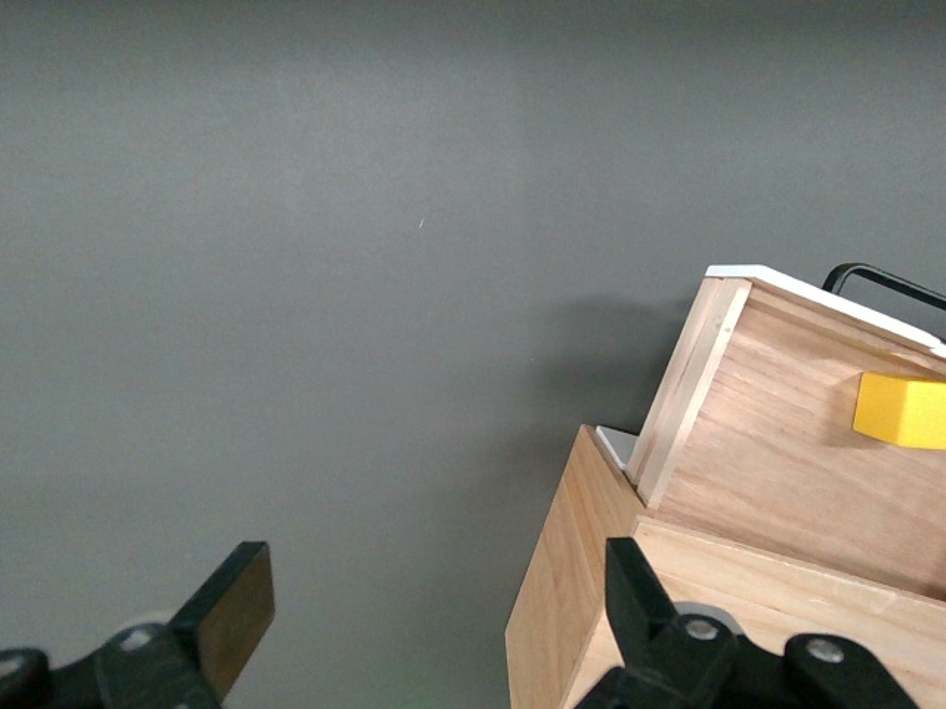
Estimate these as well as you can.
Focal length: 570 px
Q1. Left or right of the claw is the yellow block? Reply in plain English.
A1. The yellow block is positioned to the gripper's right.

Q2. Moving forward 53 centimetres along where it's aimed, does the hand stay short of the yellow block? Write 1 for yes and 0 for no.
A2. 0

